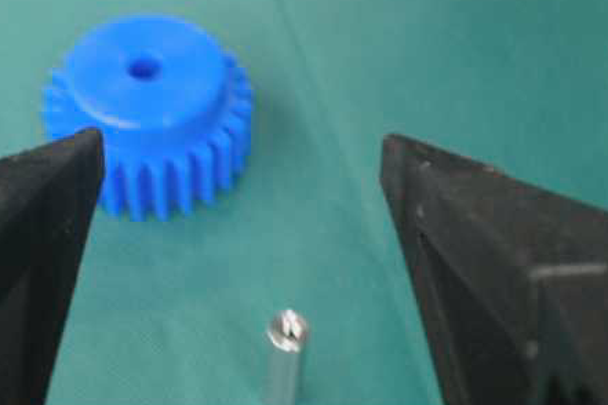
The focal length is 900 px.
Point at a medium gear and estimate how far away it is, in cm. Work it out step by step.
Position in the image: (148, 80)
Opposite edges: (92, 31), (214, 194)
Apparent span = sqrt((214 - 92)**2 + (194 - 31)**2) = 204 px
True span ~ 7.8 cm
Distance = focal length * true span / apparent span = 900 * 7.8 / 204 = 34.4 cm
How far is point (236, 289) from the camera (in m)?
0.318
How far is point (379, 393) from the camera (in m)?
0.293
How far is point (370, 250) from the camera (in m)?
0.330
